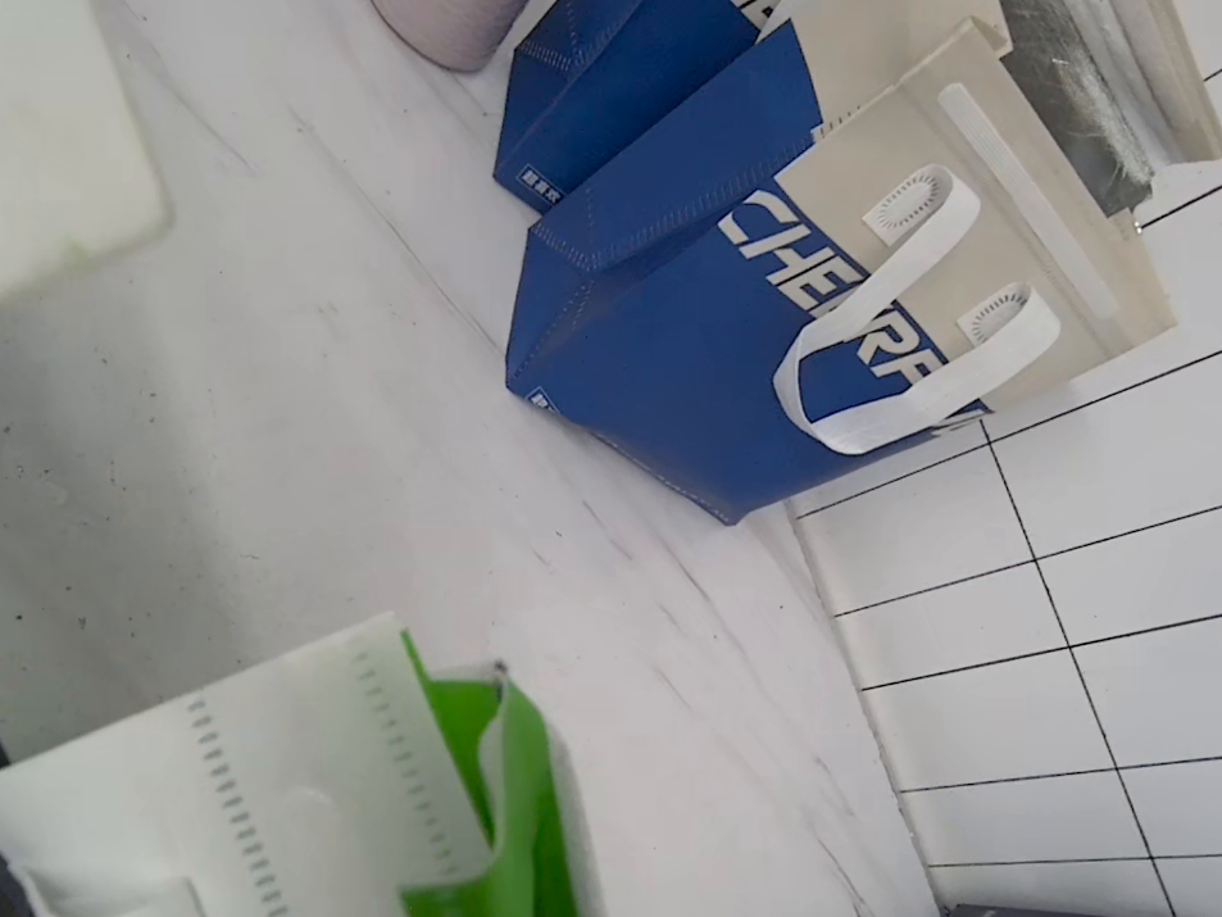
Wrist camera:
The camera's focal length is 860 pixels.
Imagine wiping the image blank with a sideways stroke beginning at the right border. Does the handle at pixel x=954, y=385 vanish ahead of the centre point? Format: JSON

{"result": "yes"}

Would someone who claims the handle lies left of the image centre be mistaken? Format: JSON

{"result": "yes"}

